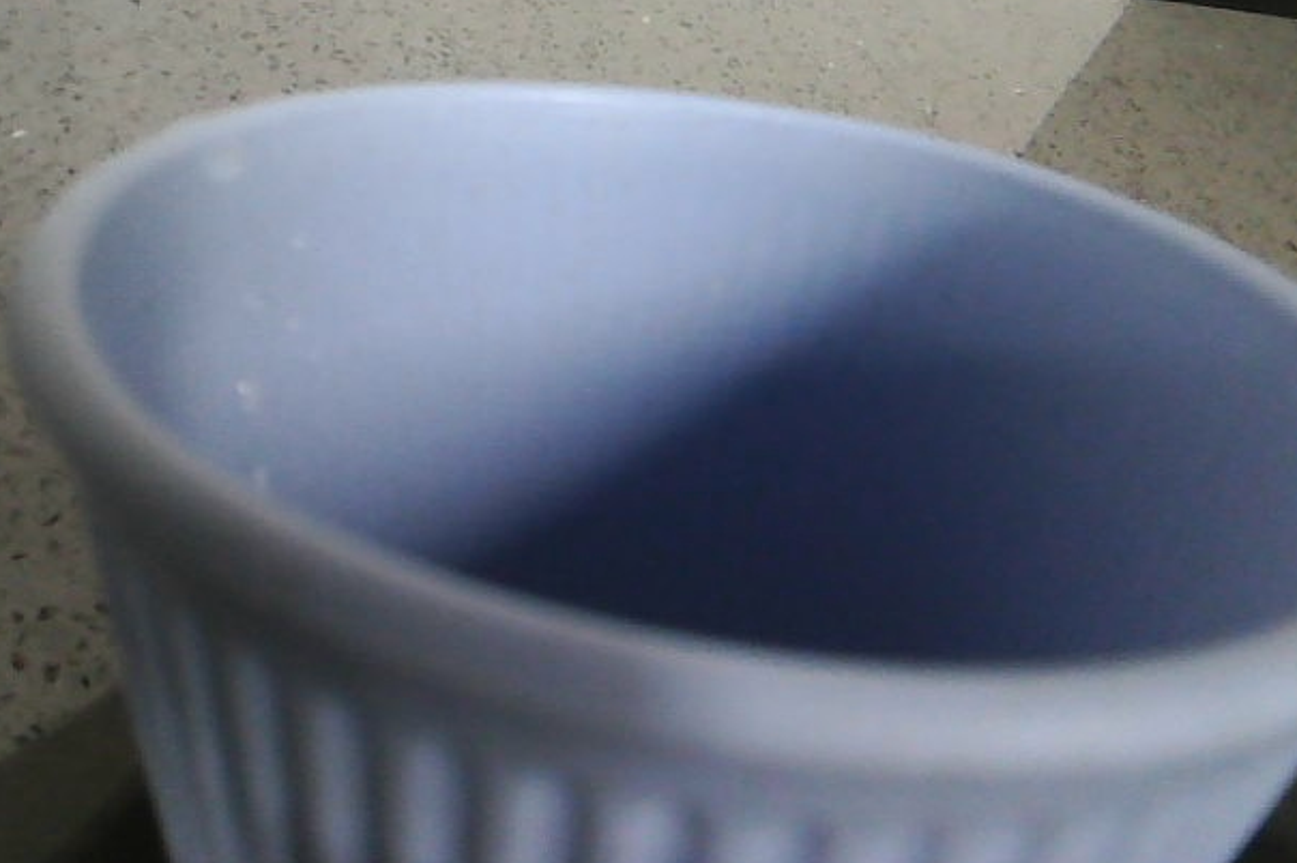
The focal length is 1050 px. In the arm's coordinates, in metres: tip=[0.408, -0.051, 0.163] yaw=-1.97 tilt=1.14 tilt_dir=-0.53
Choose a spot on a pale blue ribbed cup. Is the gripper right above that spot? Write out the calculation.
Pale blue ribbed cup: pixel (606, 477)
Spot straight below the gripper: (650, 627)
Error right in the image ≈ -0.008 m
Error up in the image ≈ 0.012 m
Image right, in the arm's axes = (cos(yaw), sin(yaw)) = (cos(-1.97), sin(-1.97)) = (-0.389, -0.921)
Image up, in the arm's axes = (-sin(yaw), cos(yaw)) = (0.921, -0.389)
Move = error right × image right + error up × image up = -0.008 × (-0.389, -0.921) + 0.012 × (0.921, -0.389) = (0.014, 0.003) m
Goal = tip + move = (0.408, -0.051) + (0.014, 0.003) = (0.422, -0.048) m
Length of the move = √(0.014² + 0.003²) = 0.014 m
Lined up (within 0.02 m)? 0.014 < 0.02, so yes
